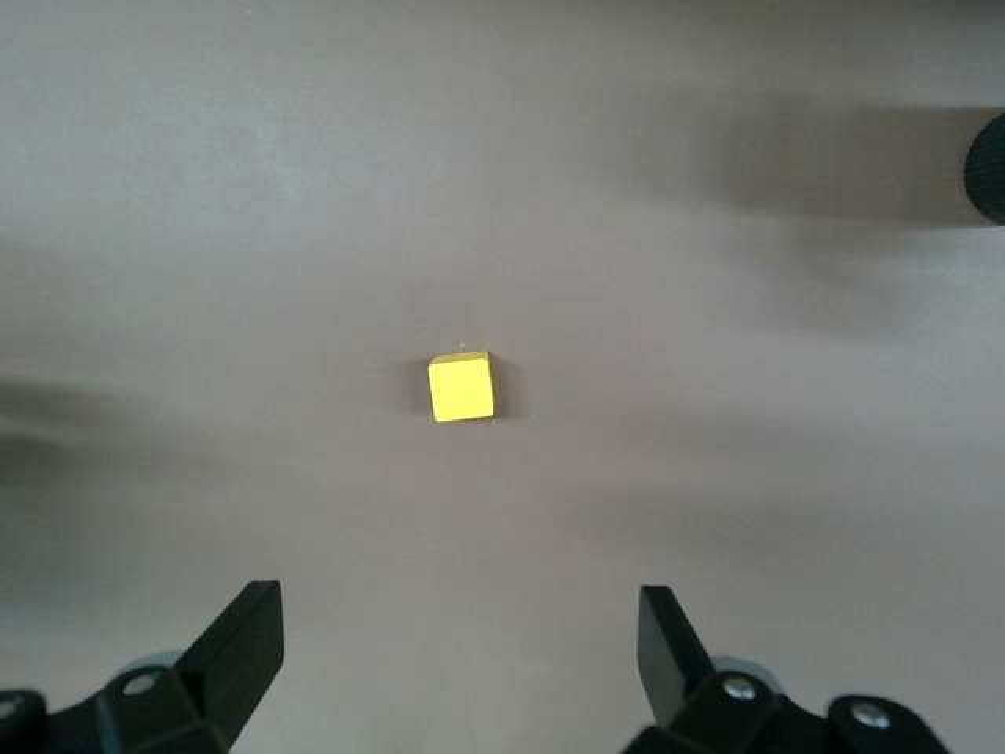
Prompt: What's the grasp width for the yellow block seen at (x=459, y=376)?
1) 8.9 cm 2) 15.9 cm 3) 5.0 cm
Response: 3) 5.0 cm

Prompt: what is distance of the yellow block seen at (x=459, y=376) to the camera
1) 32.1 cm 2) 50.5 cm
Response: 2) 50.5 cm

